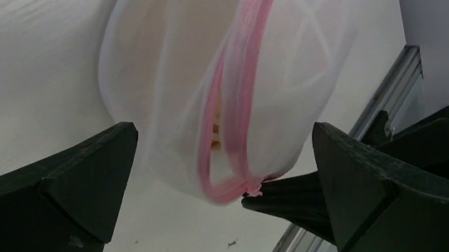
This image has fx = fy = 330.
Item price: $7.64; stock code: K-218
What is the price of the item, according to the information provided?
The price of the item is $7.64.
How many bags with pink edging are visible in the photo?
There is one bag with pink edging.
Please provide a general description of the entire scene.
A translucent, whitish bag with pink edging lies on a pale surface, and something yellowish is visible at its opening. Dark gripper parts appear at the left and right of the view. A metallic strip runs along the edge of the surface on the right.
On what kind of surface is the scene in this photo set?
A plain, pale surface.
Must the end effector translate rightward to align with the spot located at <300, 46>?
Yes.
In gripper-forward terms, how far away is the spot located at <300, 46> from the tips?
4.9 cm.
